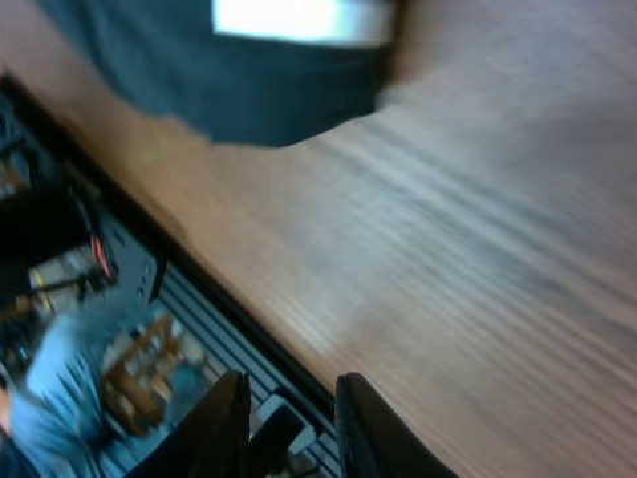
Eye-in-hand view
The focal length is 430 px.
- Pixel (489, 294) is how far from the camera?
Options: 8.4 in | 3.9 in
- 8.4 in
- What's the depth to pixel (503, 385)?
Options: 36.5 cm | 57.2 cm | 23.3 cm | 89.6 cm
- 23.3 cm
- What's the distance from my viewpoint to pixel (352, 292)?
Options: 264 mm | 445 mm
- 264 mm
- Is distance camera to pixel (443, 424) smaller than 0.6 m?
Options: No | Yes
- Yes
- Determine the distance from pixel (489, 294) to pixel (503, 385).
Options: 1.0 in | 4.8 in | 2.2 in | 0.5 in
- 2.2 in
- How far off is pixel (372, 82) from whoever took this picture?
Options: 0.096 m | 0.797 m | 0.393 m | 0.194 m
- 0.194 m
